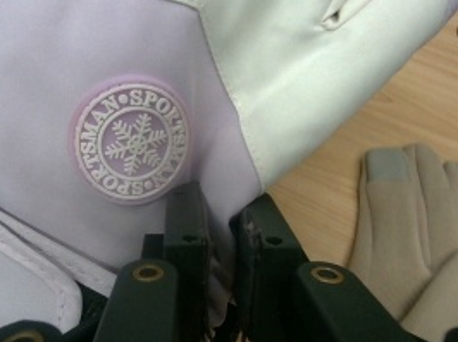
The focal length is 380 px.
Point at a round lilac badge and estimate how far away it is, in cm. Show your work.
Location: (133, 140)
Endpoints: (120, 197), (142, 84)
Size in the image = √((142 − 120)² + (197 − 84)²) = 115 px
Physical size ≈ 2.9 cm
Depth = focal length × physical size ÷ size in the image = 380 × 2.9 ÷ 115 = 9.6 cm
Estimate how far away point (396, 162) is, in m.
0.205
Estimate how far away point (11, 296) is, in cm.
8.8
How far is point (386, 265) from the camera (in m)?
0.184
